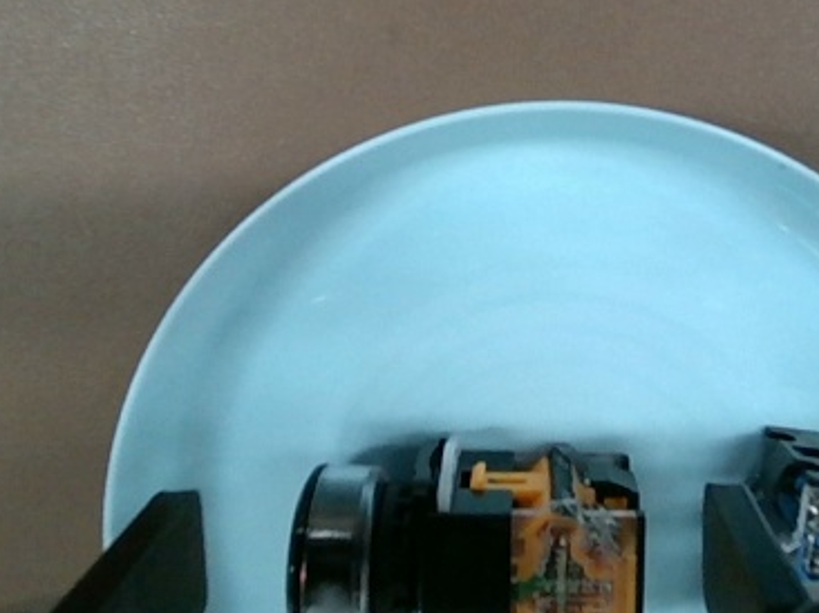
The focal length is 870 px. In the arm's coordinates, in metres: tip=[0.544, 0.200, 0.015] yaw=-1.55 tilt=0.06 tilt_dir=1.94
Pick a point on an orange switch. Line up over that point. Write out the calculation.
Orange switch: pixel (500, 553)
Going straight down, the gripper lands at: (458, 507)
Error right in the image ~ 0.008 m
Error up in the image ~ -0.005 m
Image right, in the arm's axes = (cos(yaw), sin(yaw)) = (cos(-1.55), sin(-1.55)) = (0.021, -1.000)
Image up, in the arm's axes = (-sin(yaw), cos(yaw)) = (1.000, 0.021)
Move = error right * image right + error up * image up = 0.008 * (0.021, -1.000) + (-0.005) * (1.000, 0.021) = (-0.005, -0.008) m
New position = tip + move = (0.544, 0.200) + (-0.005, -0.008) = (0.539, 0.192) m
Length of the move = sqrt((-0.005)**2 + (-0.008)**2) = 0.009 m
Lined up before the move (within 0.02 m)? 0.009 < 0.02, so yes
